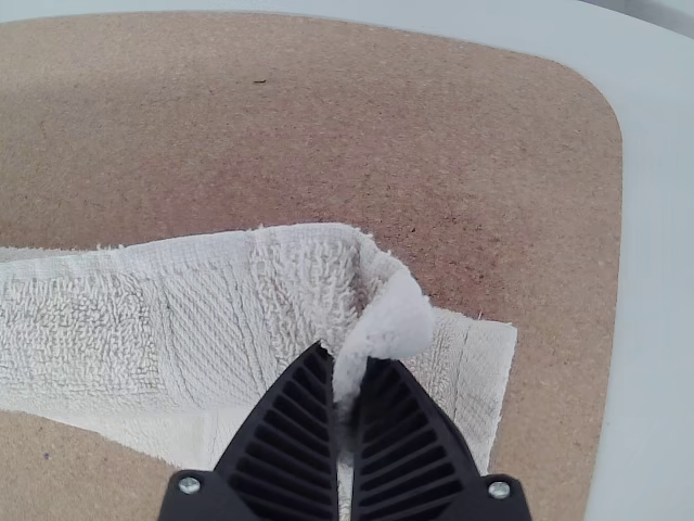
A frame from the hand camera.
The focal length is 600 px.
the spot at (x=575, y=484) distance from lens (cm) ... 21.2
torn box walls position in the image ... torn box walls not found
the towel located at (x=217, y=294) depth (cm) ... 21.0
